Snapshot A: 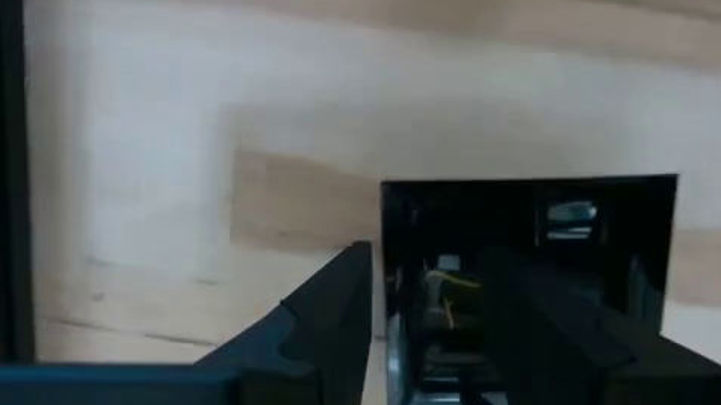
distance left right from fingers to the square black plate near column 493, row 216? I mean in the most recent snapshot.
right 1.4 centimetres

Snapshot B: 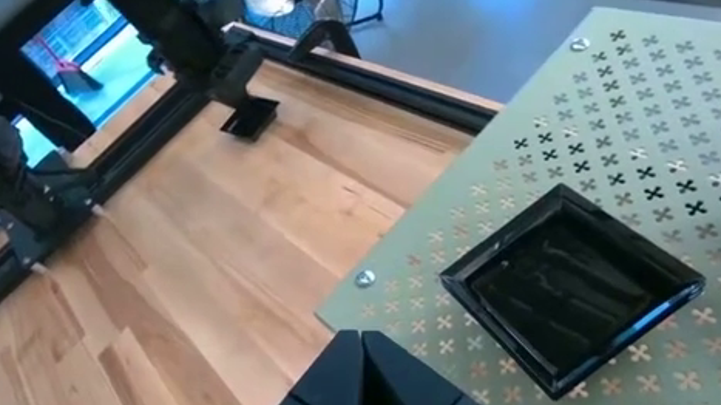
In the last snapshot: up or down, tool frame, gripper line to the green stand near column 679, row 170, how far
up 2.0 centimetres

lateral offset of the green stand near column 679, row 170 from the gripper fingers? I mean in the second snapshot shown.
right 13.9 centimetres

